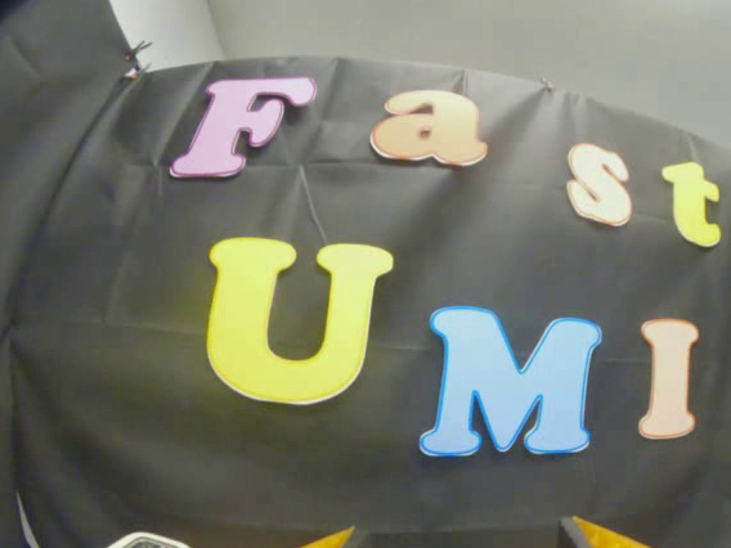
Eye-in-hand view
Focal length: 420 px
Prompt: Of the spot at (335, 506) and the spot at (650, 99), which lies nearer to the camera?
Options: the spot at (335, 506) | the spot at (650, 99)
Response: the spot at (335, 506)

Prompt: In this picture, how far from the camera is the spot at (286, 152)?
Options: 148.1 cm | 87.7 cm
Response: 87.7 cm

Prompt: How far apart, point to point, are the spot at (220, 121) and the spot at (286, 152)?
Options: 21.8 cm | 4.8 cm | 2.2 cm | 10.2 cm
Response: 21.8 cm

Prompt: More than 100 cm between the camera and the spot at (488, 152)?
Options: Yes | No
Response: No

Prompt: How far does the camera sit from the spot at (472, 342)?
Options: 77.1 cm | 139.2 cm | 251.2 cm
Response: 77.1 cm

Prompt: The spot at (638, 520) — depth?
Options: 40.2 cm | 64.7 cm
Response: 64.7 cm

